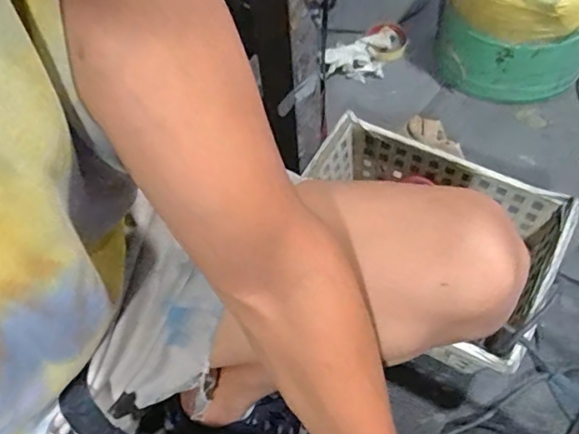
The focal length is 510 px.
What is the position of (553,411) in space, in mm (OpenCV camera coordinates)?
(338, 251, 615)

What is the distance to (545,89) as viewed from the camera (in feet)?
2.787

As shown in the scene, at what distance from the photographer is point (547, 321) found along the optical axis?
2.271ft

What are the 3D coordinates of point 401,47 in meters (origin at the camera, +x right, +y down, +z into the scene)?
(0.216, -0.314, 1.007)

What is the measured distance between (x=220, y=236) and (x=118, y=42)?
93 mm

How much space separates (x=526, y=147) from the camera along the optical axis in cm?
84.5

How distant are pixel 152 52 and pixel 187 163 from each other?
4.5 centimetres

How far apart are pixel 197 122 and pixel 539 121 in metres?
0.792

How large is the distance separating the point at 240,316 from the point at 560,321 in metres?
0.568

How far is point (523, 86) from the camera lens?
859 millimetres

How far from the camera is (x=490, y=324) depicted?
0.325 m

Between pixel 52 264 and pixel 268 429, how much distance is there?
40.1cm

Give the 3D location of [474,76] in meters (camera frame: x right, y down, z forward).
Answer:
(0.317, -0.233, 0.891)

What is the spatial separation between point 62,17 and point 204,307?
245 millimetres

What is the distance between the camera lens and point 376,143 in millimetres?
731

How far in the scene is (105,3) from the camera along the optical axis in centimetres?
19.4

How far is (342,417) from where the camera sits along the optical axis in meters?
0.304

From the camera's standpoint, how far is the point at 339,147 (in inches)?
28.27
